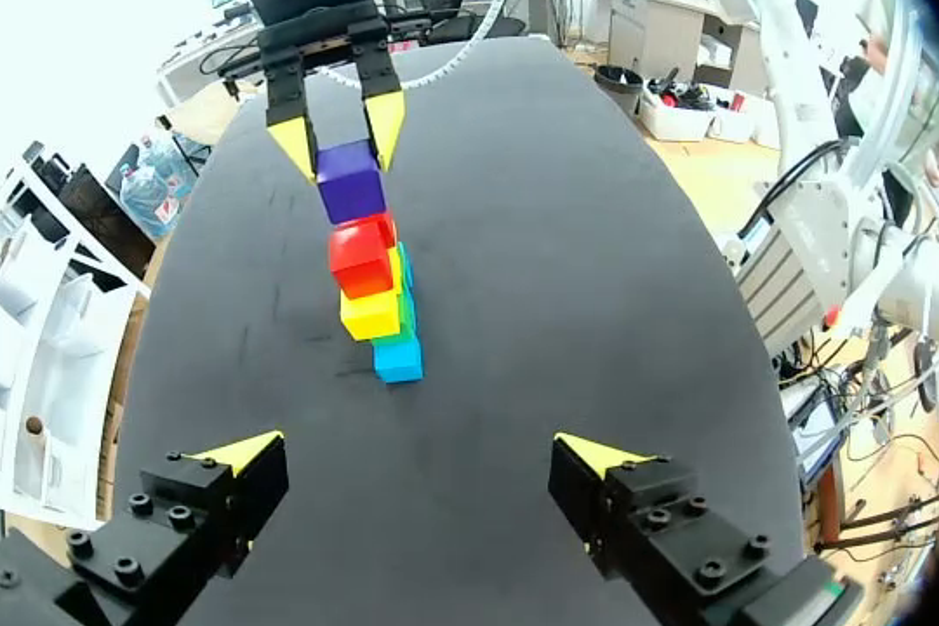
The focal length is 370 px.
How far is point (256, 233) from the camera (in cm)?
41.1
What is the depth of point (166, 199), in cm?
168.7
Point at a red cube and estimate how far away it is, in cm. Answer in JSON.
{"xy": [359, 263], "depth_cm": 19.9}
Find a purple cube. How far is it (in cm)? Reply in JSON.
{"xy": [352, 192], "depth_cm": 17.4}
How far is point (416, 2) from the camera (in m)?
1.929
